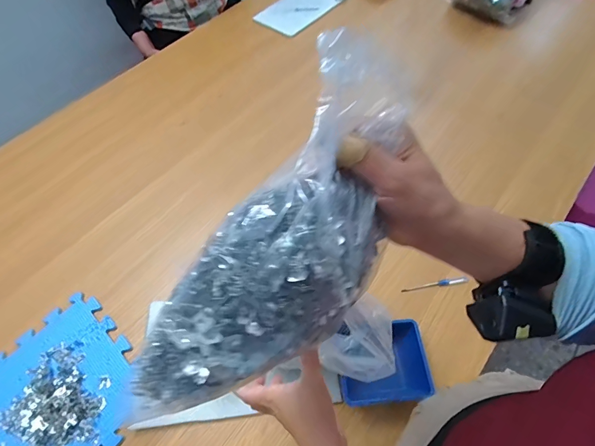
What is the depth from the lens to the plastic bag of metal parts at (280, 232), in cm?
20.9
